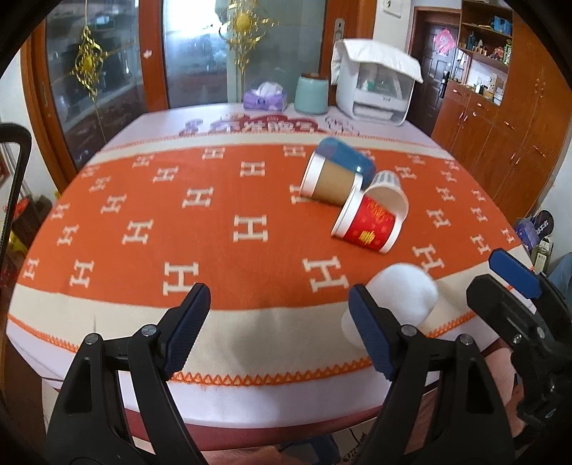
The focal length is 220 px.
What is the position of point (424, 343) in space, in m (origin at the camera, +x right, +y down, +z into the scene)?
(0.056, 0.045, 0.063)

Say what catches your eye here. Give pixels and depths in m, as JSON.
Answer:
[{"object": "white cup", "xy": [396, 304], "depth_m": 0.144}]

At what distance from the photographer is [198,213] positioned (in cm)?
32.8

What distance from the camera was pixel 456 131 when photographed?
81.77 inches

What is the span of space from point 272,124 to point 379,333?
648 mm

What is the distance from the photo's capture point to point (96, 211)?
0.32 m

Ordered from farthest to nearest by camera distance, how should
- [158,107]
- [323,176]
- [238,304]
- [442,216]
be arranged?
[158,107] > [442,216] > [323,176] > [238,304]

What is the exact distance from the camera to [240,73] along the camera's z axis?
750 millimetres

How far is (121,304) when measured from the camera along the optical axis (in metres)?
0.21

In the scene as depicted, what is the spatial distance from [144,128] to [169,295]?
0.68 meters

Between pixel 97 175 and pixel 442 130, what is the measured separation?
3.75 metres

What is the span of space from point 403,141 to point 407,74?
0.875 ft

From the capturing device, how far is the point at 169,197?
35.1 cm

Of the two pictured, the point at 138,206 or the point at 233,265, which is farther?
the point at 138,206

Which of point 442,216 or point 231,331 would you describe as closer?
point 231,331

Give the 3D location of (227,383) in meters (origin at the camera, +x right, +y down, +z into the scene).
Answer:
(-0.052, 0.152, 0.170)

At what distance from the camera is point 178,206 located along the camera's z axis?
0.34m

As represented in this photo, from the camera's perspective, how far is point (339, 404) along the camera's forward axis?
6.31 inches
